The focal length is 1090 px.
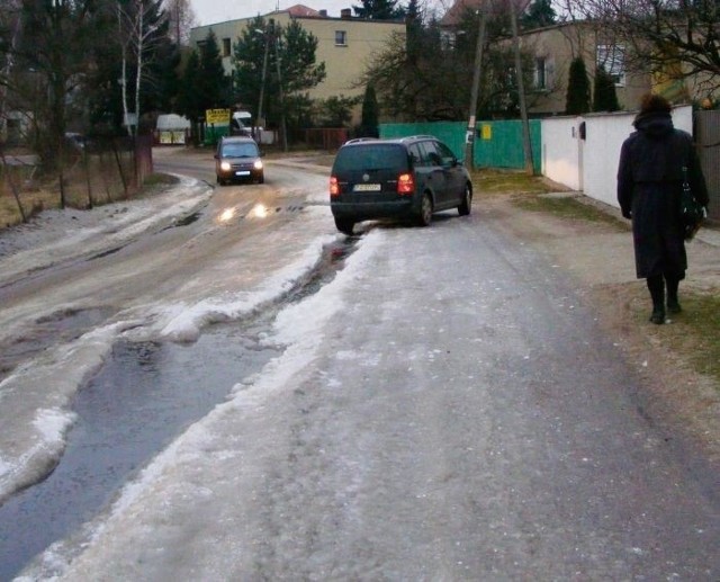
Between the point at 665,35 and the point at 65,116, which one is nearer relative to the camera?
the point at 665,35

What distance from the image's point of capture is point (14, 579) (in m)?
4.65

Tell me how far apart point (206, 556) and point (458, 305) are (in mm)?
6115

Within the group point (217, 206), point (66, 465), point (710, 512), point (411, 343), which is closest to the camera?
point (710, 512)

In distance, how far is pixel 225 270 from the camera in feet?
46.1

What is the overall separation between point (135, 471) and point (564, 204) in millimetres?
17183

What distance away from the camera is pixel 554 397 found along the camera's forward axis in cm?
715

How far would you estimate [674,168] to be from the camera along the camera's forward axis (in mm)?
8656

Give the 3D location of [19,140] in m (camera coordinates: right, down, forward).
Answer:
(-10.36, -4.59, 33.19)

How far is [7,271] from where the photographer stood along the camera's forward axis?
16344mm

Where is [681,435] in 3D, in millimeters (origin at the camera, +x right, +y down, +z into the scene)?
(1854, 831, 6293)

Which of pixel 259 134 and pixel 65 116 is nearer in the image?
pixel 65 116

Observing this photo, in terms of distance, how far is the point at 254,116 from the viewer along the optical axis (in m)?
74.9

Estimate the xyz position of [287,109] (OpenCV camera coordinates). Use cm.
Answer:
(-476, -1187, 7144)

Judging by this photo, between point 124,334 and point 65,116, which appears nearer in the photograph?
point 124,334

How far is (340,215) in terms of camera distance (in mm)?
18500

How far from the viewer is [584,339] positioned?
29.0 ft

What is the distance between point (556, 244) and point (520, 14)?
124 ft

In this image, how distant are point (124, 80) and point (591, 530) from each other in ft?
203

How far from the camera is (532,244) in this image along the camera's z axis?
15.4 metres

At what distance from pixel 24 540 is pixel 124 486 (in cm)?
69

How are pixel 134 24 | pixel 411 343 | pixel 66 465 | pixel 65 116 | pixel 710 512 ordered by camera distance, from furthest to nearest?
1. pixel 134 24
2. pixel 65 116
3. pixel 411 343
4. pixel 66 465
5. pixel 710 512

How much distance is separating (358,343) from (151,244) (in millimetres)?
11308
